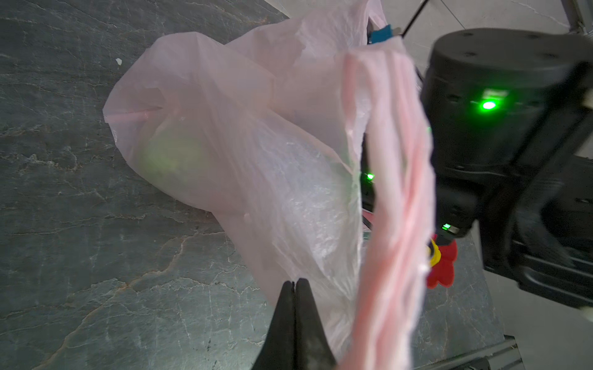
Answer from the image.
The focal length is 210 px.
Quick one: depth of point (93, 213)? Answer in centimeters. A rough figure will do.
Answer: It's roughly 22 centimeters from the lens.
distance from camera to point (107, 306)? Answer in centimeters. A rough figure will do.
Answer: Somewhere near 20 centimeters.
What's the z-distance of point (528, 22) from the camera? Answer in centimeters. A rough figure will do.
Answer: 58 centimeters from the camera.
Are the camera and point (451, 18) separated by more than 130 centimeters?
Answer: No
